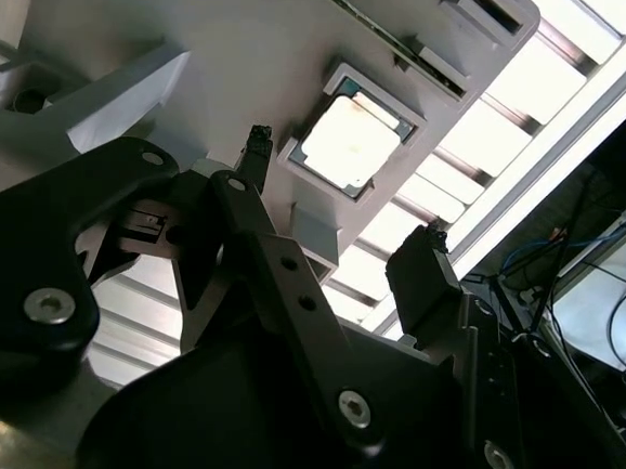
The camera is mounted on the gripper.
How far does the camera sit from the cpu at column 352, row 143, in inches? ~9.1 inches
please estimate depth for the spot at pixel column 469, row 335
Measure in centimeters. ~9.9 centimeters
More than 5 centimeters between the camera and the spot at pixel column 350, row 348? yep
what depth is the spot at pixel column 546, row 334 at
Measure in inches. ~45.3 inches
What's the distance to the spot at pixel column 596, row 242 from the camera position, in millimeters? ~1008 millimeters
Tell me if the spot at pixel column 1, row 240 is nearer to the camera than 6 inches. yep
